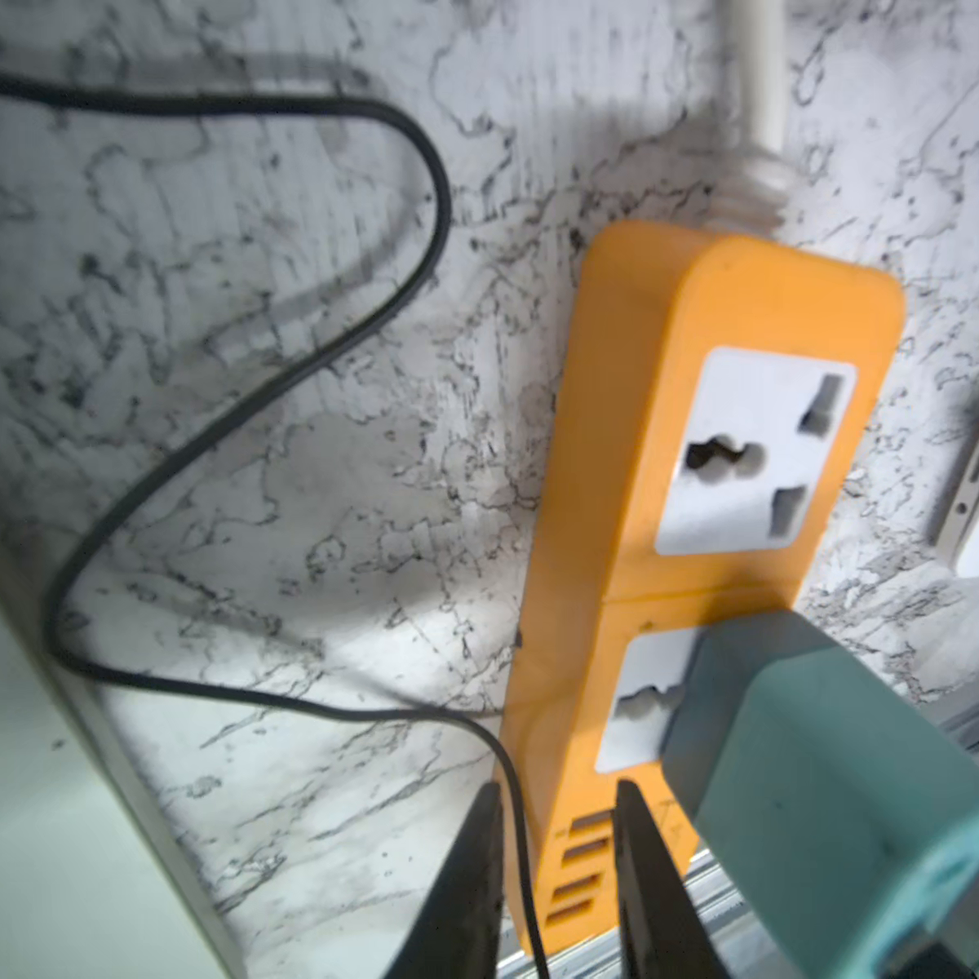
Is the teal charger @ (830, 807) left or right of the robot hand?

right

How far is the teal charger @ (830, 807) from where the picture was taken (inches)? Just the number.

3.2

